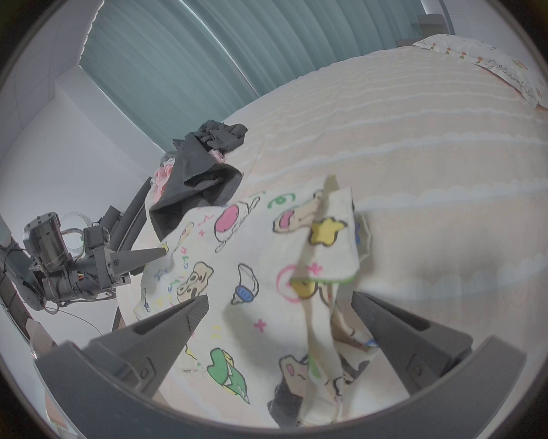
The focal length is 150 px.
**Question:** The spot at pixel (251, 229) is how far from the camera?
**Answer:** Depth: 11.7 cm.

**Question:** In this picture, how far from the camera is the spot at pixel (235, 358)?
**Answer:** About 7.7 cm.

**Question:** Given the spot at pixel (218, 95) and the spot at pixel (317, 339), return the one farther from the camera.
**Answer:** Looks like the spot at pixel (218, 95).

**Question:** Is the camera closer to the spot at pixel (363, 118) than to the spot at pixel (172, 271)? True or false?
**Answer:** false

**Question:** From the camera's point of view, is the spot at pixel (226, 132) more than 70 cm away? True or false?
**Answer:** false

